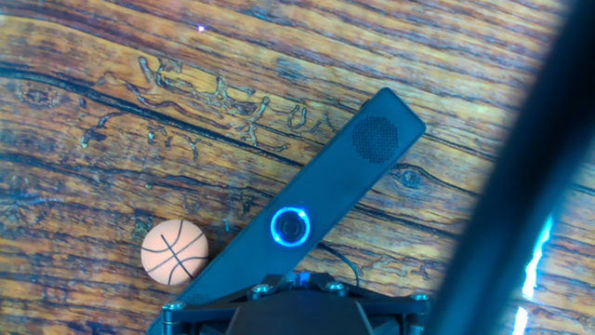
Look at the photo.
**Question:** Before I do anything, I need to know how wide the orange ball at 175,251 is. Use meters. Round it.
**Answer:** It measures about 0.06 m.

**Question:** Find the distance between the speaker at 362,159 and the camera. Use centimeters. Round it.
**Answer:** Its depth is about 39 cm.

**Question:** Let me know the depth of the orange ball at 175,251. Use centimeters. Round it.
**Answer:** Looks like 38 cm.

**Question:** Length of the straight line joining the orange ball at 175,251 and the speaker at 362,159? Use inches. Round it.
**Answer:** About 7 in apart.

